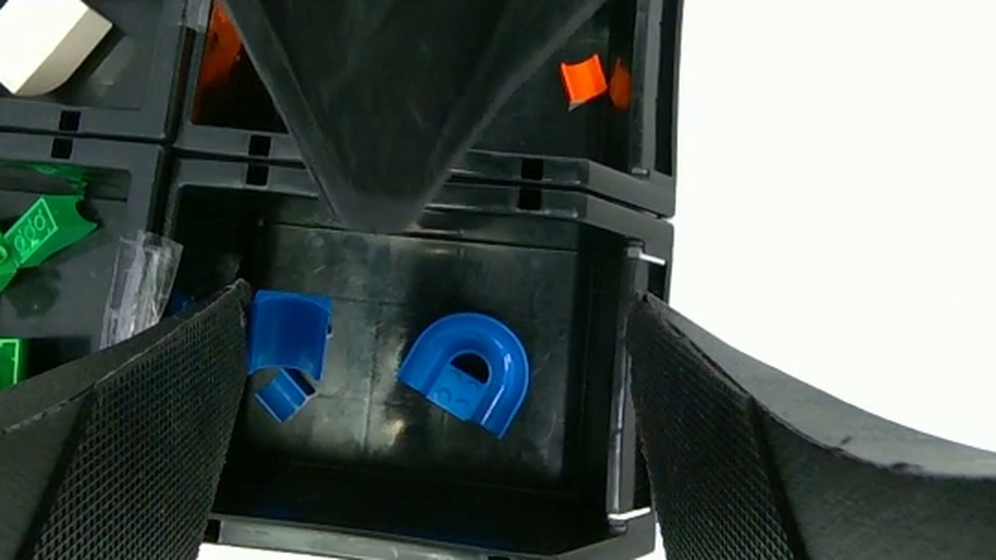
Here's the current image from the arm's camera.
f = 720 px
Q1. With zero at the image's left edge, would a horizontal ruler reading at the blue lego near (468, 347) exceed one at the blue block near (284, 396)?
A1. yes

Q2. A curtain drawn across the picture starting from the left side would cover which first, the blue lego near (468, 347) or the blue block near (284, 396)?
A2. the blue block

